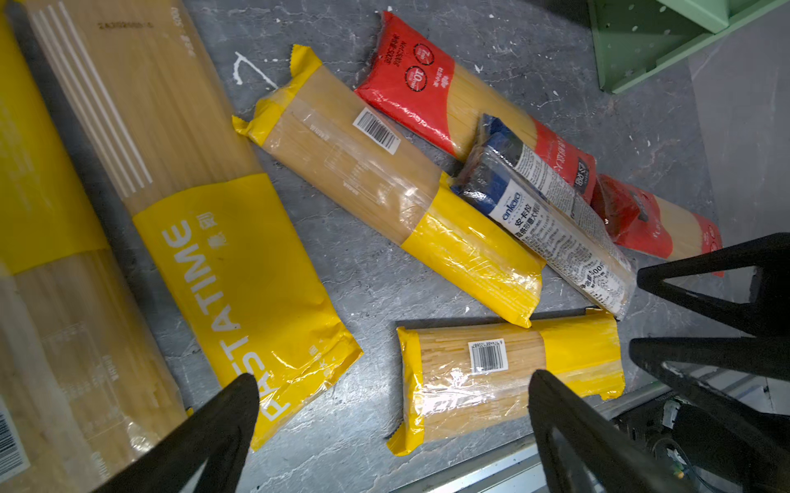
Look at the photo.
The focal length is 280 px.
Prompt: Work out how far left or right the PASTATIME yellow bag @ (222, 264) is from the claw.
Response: 104 mm to the left

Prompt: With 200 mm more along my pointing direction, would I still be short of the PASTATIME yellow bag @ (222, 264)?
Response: Nope

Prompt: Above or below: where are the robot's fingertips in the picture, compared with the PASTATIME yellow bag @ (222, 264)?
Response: Below

